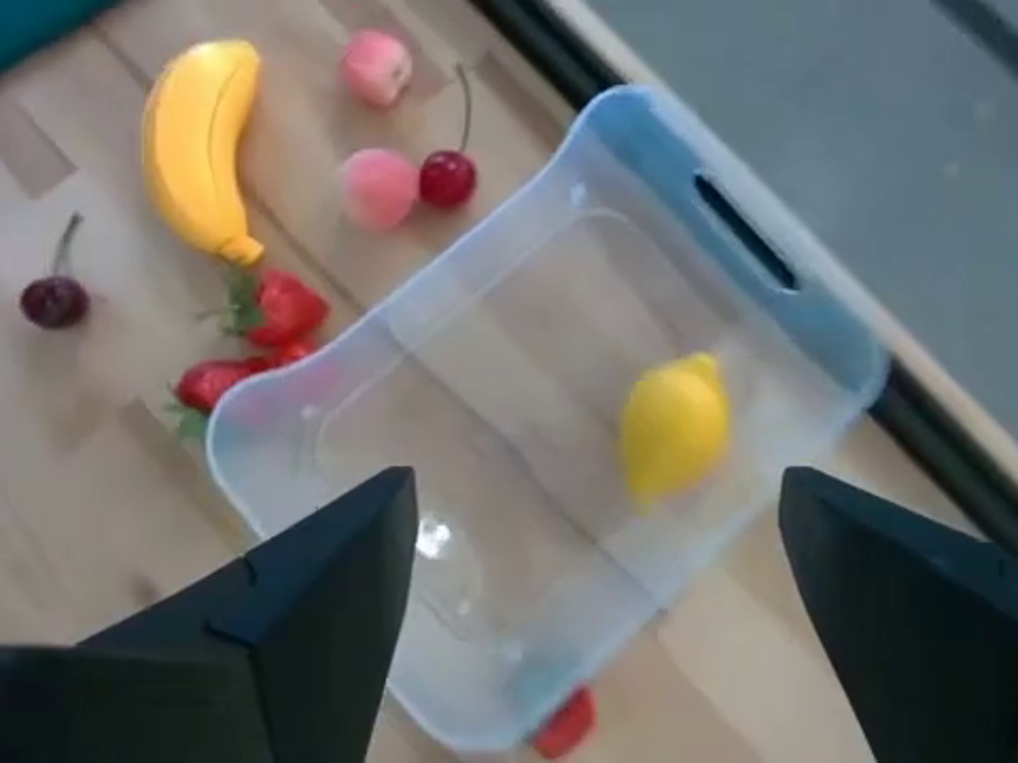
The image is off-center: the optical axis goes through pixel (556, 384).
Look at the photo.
### What is the position of the yellow lemon expressed in the camera frame? Axes: x right, y down, z forward. Answer in millimeters.
(46, 16, 263)

### Suppose the camera sits at the origin with axes x right, y down, z forward. Where, in millimeters, is the banana?
(-141, -94, 273)

